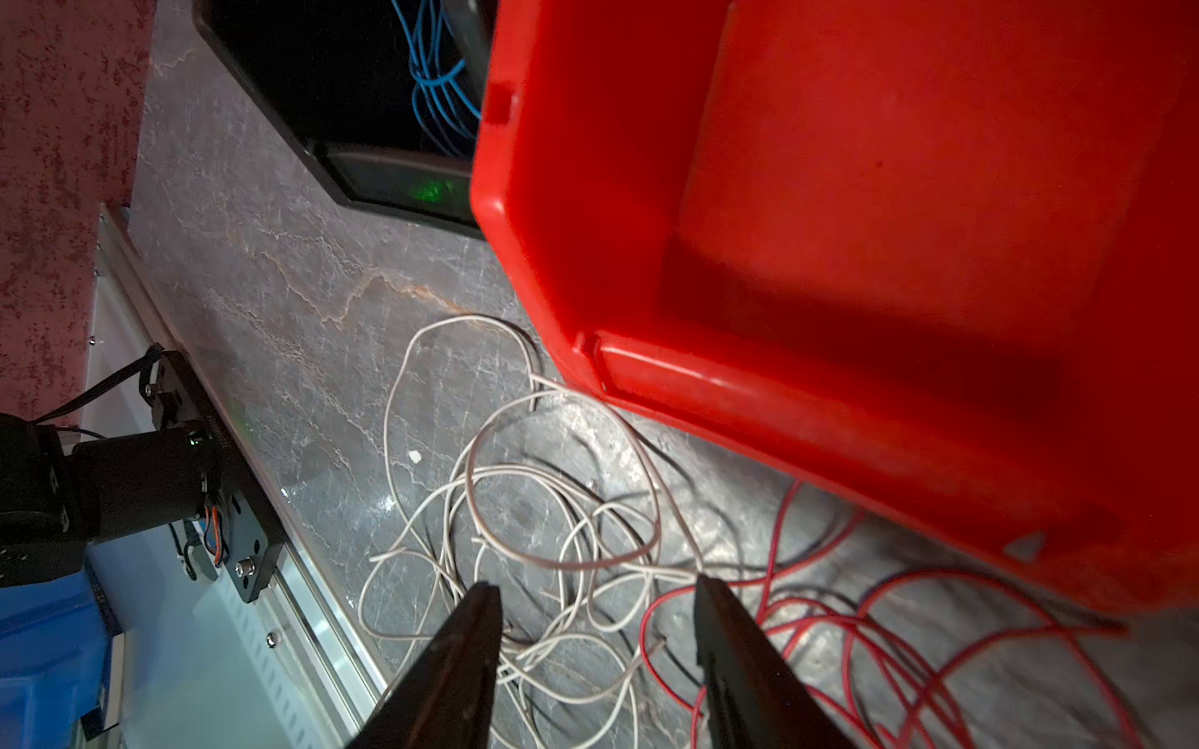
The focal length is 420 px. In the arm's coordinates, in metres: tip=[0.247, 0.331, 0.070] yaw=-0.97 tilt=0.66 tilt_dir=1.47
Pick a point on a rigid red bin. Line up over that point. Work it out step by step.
Rigid red bin: pixel (838, 222)
Where the gripper would land: (679, 516)
Gap right in the picture ~ 0.044 m
Gap up in the picture ~ 0.086 m
Picture right, in the arm's axes = (cos(yaw), sin(yaw)) = (cos(-0.97), sin(-0.97)) = (0.565, -0.825)
Picture up, in the arm's axes = (-sin(yaw), cos(yaw)) = (0.825, 0.565)
Move = gap right * picture right + gap up * picture up = 0.044 * (0.565, -0.825) + 0.086 * (0.825, 0.565) = (0.096, 0.012) m
Target = tip + move = (0.247, 0.331) + (0.096, 0.012) = (0.343, 0.343) m
Distance to move = sqrt(0.096**2 + 0.012**2) = 0.097 m
Lined up before moving (within 0.02 m)? 0.097 >= 0.02, so no
